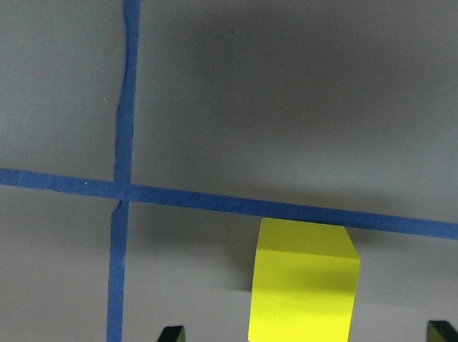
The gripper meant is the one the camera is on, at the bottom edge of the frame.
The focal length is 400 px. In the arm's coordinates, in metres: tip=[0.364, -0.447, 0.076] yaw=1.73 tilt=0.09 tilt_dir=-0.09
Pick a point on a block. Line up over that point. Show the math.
Block: pixel (307, 261)
Going straight down, the gripper lands at: (300, 299)
Offset right in the picture ~ 0.004 m
Offset up in the picture ~ 0.019 m
Picture right, in the arm's axes = (cos(yaw), sin(yaw)) = (cos(1.73), sin(1.73)) = (-0.159, 0.987)
Picture up, in the arm's axes = (-sin(yaw), cos(yaw)) = (-0.987, -0.159)
Move = offset right * picture right + offset up * picture up = 0.004 * (-0.159, 0.987) + 0.019 * (-0.987, -0.159) = (-0.019, 0.001) m
New position = tip + move = (0.364, -0.447) + (-0.019, 0.001) = (0.345, -0.446) m
Length of the move = sqrt((-0.019)**2 + 0.001**2) = 0.019 m
Lined up already (within 0.02 m)? 0.019 < 0.02, so yes
